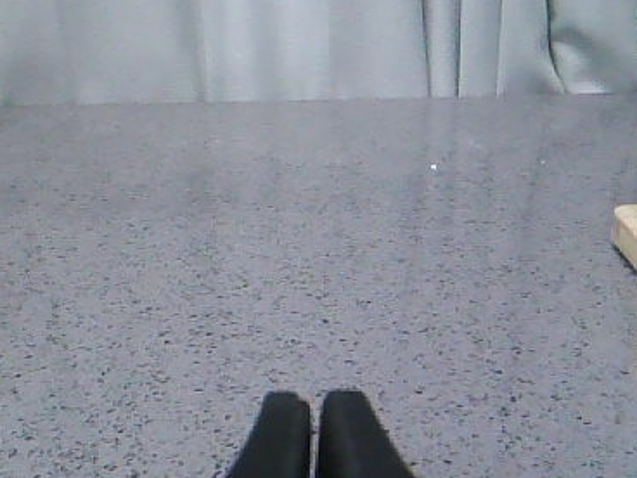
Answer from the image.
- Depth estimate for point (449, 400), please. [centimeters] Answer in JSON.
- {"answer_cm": 30.5}
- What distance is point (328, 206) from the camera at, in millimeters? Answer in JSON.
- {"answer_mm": 493}
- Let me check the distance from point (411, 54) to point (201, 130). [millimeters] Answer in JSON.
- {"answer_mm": 201}
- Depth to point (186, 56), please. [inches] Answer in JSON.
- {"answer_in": 28.9}
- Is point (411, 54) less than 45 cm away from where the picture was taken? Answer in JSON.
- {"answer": false}
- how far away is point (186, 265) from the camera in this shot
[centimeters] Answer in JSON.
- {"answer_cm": 42.0}
